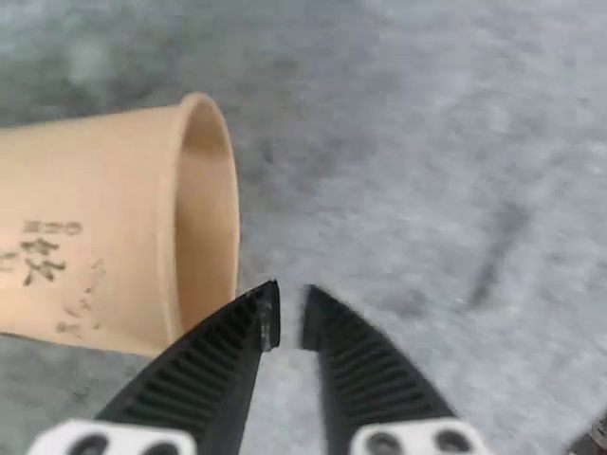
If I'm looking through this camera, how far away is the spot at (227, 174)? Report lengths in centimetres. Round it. Looks like 15 centimetres.
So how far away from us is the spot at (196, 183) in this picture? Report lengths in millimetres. It's about 152 millimetres away.
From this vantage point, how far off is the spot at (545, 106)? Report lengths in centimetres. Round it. Looks like 17 centimetres.
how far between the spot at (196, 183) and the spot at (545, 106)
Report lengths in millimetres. Close to 138 millimetres.
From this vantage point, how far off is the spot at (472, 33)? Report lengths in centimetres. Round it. Close to 16 centimetres.
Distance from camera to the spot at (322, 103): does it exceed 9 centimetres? Yes.
